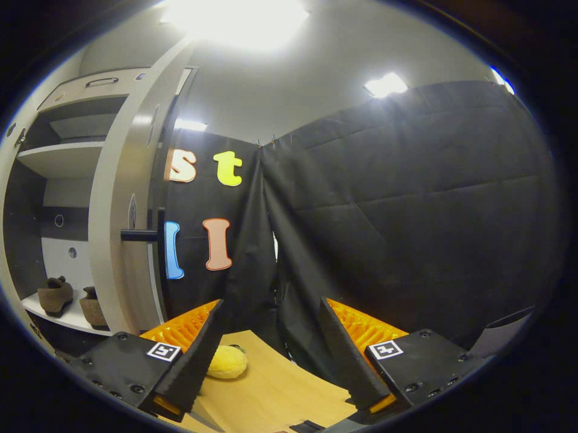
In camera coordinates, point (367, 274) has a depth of 66.6 cm.
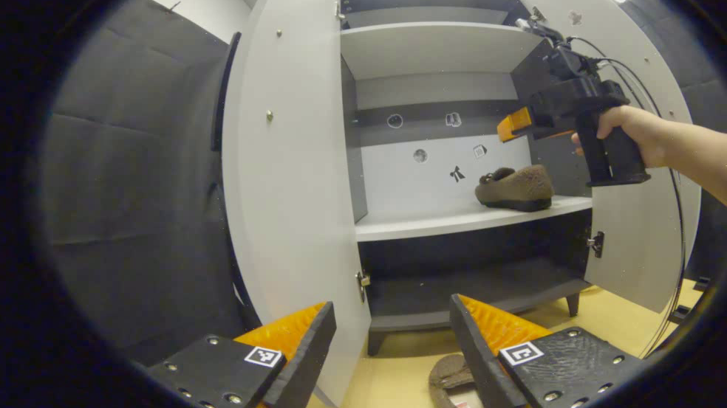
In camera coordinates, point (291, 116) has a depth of 20.6 cm.
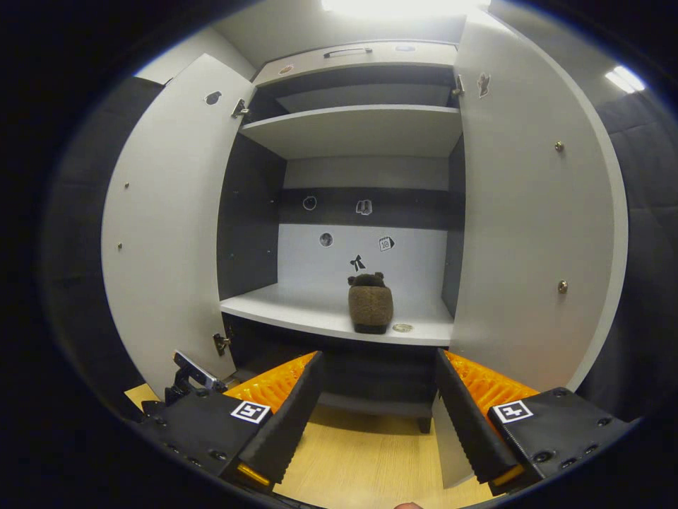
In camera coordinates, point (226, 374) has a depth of 40.0 cm.
